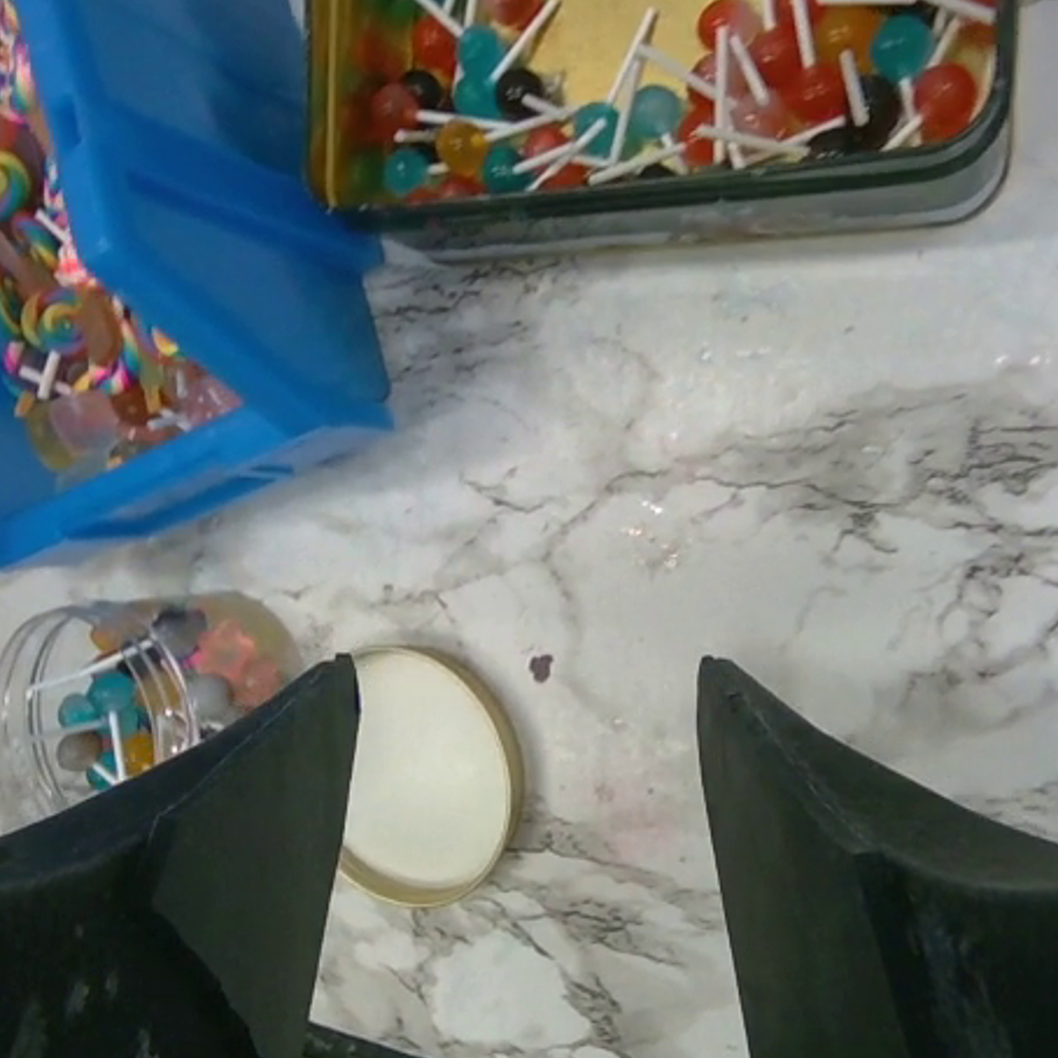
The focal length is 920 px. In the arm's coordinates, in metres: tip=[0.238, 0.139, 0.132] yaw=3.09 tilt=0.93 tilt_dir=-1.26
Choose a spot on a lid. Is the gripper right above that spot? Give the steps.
Lid: at (436, 784)
Going straight down, the gripper lands at: (724, 623)
Error right in the picture ≈ -0.097 m
Error up in the picture ≈ -0.055 m
Picture right, in the arm's axes = (cos(yaw), sin(yaw)) = (cos(3.09), sin(3.09)) = (-0.999, 0.052)
Picture up, in the arm's axes = (-sin(yaw), cos(yaw)) = (-0.052, -0.999)
Move = error right * picture right + error up * picture up = -0.097 * (-0.999, 0.052) + (-0.055) * (-0.052, -0.999) = (0.100, 0.050) m
New position = tip + move = (0.238, 0.139) + (0.100, 0.050) = (0.338, 0.189) m
Distance to move = sqrt(0.100^2 + 0.050^2) = 0.112 m
Lined up (within 0.02 m)? 0.112 >= 0.02, so no
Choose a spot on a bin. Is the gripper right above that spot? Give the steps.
Bin: at (171, 96)
Going straight down, the gripper lands at: (724, 623)
Error right in the picture ≈ -0.118 m
Error up in the picture ≈ 0.137 m
Picture right, in the arm's axes = (cos(yaw), sin(yaw)) = (cos(3.09), sin(3.09)) = (-0.999, 0.052)
Picture up, in the arm's axes = (-sin(yaw), cos(yaw)) = (-0.052, -0.999)
Move = error right * picture right + error up * picture up = -0.118 * (-0.999, 0.052) + 0.137 * (-0.052, -0.999) = (0.111, -0.143) m
New position = tip + move = (0.238, 0.139) + (0.111, -0.143) = (0.349, -0.004) m
Distance to move = sqrt(0.111^2 + (-0.143)^2) = 0.181 m
Lined up (within 0.02 m)? 0.181 >= 0.02, so no
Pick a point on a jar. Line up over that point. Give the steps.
Jar: at (110, 690)
Going straight down, the gripper lands at: (724, 623)
Error right in the picture ≈ -0.197 m
Error up in the picture ≈ -0.024 m
Picture right, in the arm's axes = (cos(yaw), sin(yaw)) = (cos(3.09), sin(3.09)) = (-0.999, 0.052)
Picture up, in the arm's axes = (-sin(yaw), cos(yaw)) = (-0.052, -0.999)
Move = error right * picture right + error up * picture up = -0.197 * (-0.999, 0.052) + (-0.024) * (-0.052, -0.999) = (0.198, 0.014) m
New position = tip + move = (0.238, 0.139) + (0.198, 0.014) = (0.436, 0.153) m
Distance to move = sqrt(0.198^2 + 0.014^2) = 0.198 m
Lined up before the move (within 0.02 m)? 0.198 >= 0.02, so no
